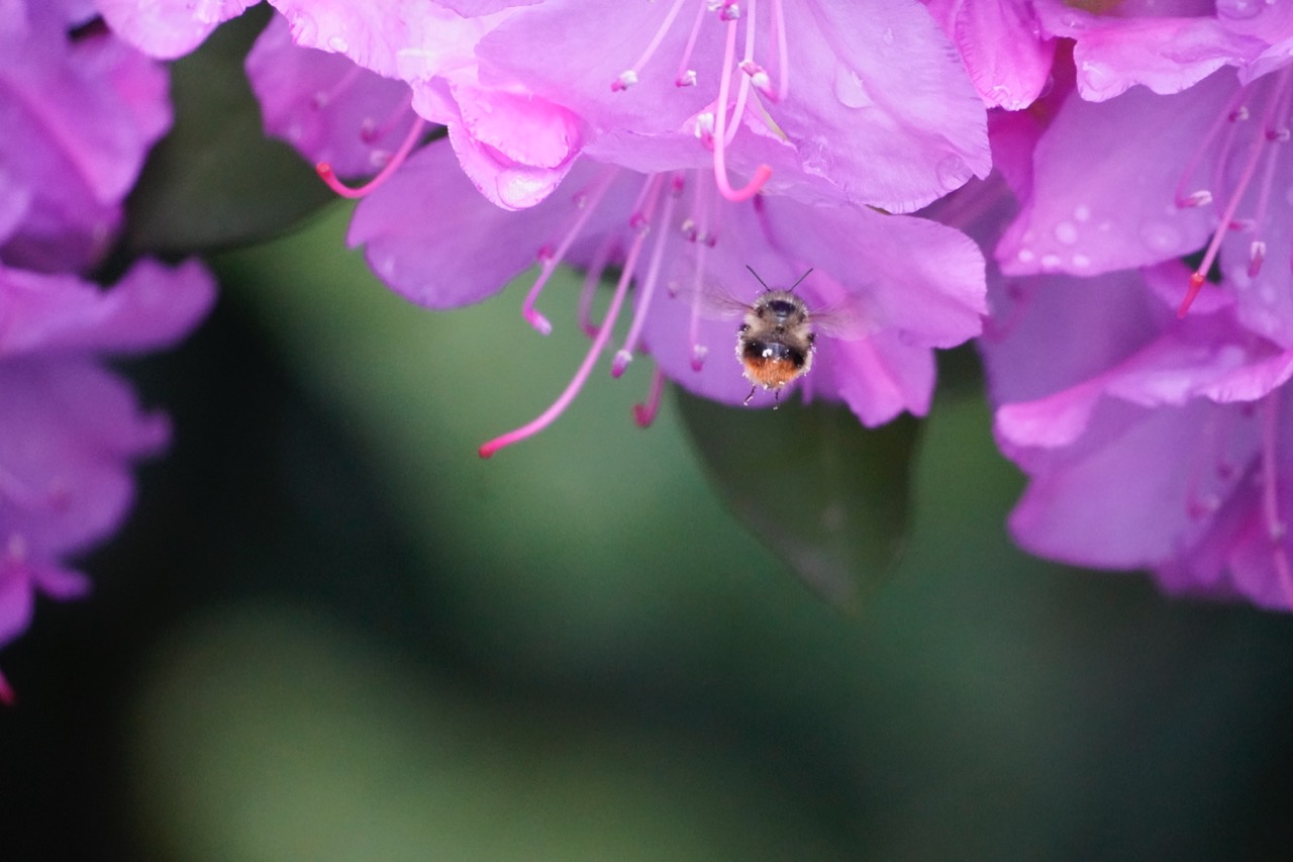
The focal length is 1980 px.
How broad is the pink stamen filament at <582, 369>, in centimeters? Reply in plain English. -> 0.1 cm, roughly.
